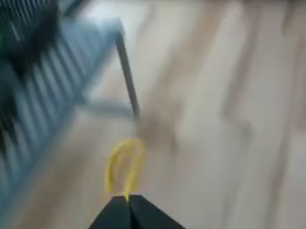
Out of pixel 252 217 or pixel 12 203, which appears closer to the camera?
pixel 12 203

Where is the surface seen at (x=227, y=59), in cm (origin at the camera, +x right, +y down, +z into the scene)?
(10.3, -7.7, 54.1)

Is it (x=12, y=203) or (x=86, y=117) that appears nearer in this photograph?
(x=12, y=203)

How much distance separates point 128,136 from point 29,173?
203mm

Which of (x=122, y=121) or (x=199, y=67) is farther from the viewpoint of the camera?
(x=199, y=67)

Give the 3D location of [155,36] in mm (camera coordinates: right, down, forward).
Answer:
(0, -126, 602)

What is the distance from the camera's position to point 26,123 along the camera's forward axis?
0.311 meters

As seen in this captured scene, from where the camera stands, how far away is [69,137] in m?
0.474

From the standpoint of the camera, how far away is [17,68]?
330 mm

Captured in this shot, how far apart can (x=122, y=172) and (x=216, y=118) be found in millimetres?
139

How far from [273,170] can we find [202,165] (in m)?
0.075

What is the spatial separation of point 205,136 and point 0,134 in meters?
0.253

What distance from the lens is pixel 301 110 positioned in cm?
46.2

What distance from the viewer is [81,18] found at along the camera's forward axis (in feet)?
2.220

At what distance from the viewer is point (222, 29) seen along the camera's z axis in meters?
0.593

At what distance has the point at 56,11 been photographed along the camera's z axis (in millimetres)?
375

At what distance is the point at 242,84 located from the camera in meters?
0.502
